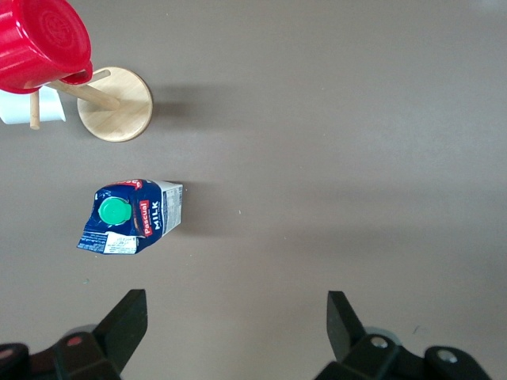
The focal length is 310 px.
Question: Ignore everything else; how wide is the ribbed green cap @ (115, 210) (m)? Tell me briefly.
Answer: The ribbed green cap @ (115, 210) is roughly 0.04 metres across.

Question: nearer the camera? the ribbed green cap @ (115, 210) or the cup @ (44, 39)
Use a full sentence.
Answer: From the camera's viewpoint, the closer of the ribbed green cap @ (115, 210) and the cup @ (44, 39) is the cup.

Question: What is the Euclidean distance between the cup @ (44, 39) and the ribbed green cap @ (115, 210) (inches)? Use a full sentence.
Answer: The direct distance between the cup @ (44, 39) and the ribbed green cap @ (115, 210) works out to 7 inches.

